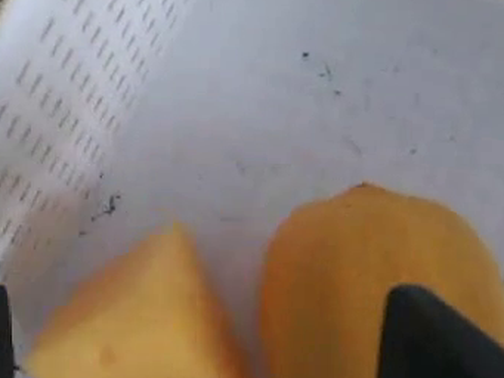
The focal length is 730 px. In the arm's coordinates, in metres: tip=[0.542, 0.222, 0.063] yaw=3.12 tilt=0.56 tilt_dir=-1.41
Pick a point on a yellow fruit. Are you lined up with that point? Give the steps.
Yellow fruit: pixel (139, 355)
Spot straight below the gripper: (213, 312)
Gap right in the picture ≈ -0.016 m
Gap up in the picture ≈ -0.009 m
Picture right, in the arm's axes = (cos(yaw), sin(yaw)) = (cos(3.12), sin(3.12)) = (-1.000, 0.022)
Picture up, in the arm's axes = (-sin(yaw), cos(yaw)) = (-0.022, -1.000)
Move = gap right × picture right + gap up × picture up = -0.016 × (-1.000, 0.022) + (-0.009) × (-0.022, -1.000) = (0.016, 0.009) m
Target = tip + move = (0.542, 0.222) + (0.016, 0.009) = (0.558, 0.231) m
Length of the move = √(0.016² + 0.009²) = 0.018 m
Lined up (within 0.02 m)? 0.018 < 0.02, so yes
